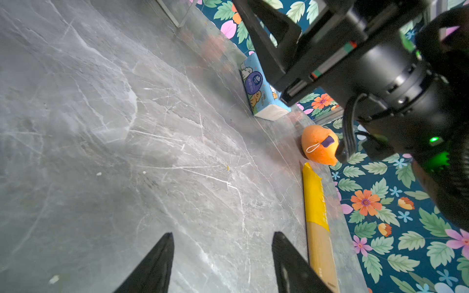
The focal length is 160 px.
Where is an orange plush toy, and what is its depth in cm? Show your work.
Pixel: (320, 139)
Opposite edges: (319, 162), (320, 126)
Apparent size = sqrt((320 - 319)^2 + (162 - 126)^2) = 36 px
Real size ≈ 10.0 cm
Depth = focal length * real size / apparent size = 160 * 10.0 / 36 = 44.4 cm
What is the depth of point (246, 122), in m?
0.357
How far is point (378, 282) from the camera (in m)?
0.534
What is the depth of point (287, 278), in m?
0.076
